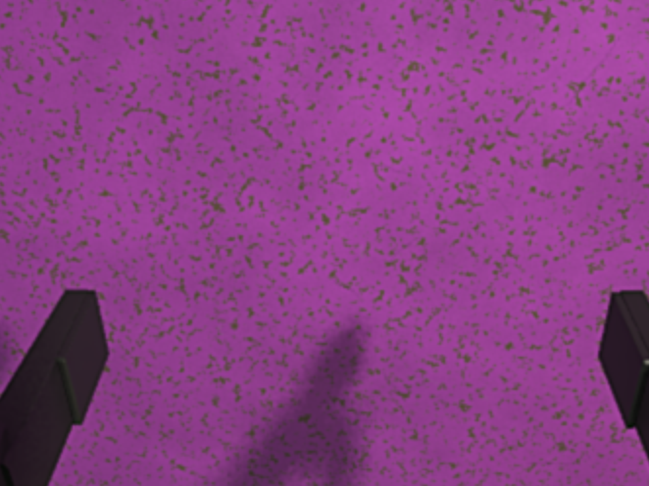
Need depth of the spot at pixel (589, 171) from the camera. [cm] Digits only.

25.4

What is the true 3D distance from the spot at pixel (259, 59) to the spot at pixel (589, 171)? [cm] Digits only.

11.4

Looking at this photo, what's the depth of the spot at pixel (363, 263)? [cm] Digits only.

27.7

